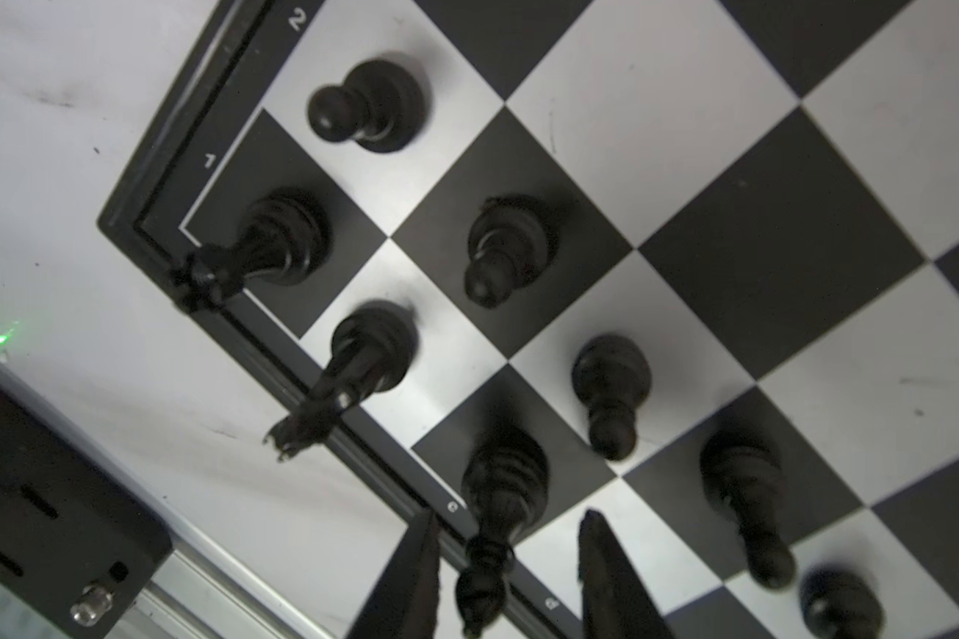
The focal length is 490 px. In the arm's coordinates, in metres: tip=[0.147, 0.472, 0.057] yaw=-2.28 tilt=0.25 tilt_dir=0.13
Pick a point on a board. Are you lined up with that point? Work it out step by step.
Board: at (843, 74)
Spot straight below the gripper: (498, 538)
Gap right in the picture ≈ 0.054 m
Gap up in the picture ≈ 0.079 m
Picture right, in the arm's axes = (cos(yaw), sin(yaw)) = (cos(-2.28), sin(-2.28)) = (-0.651, -0.759)
Picture up, in the arm's axes = (-sin(yaw), cos(yaw)) = (0.759, -0.651)
Move = gap right * picture right + gap up * picture up = 0.054 * (-0.651, -0.759) + 0.079 * (0.759, -0.651) = (0.025, -0.092) m
Target = tip + move = (0.147, 0.472) + (0.025, -0.092) = (0.172, 0.380) m
Distance to move = sqrt(0.025^2 + (-0.092)^2) = 0.095 m
Lined up (within 0.02 m)? 0.095 >= 0.02, so no
